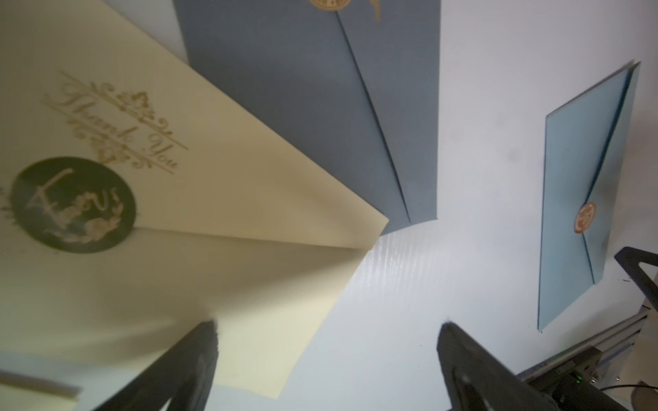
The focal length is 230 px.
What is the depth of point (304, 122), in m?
0.099
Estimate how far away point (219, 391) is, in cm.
11.9
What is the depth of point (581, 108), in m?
0.170
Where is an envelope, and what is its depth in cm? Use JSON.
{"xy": [588, 124], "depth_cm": 17.9}
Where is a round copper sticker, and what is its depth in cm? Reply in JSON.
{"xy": [588, 211], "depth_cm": 21.8}
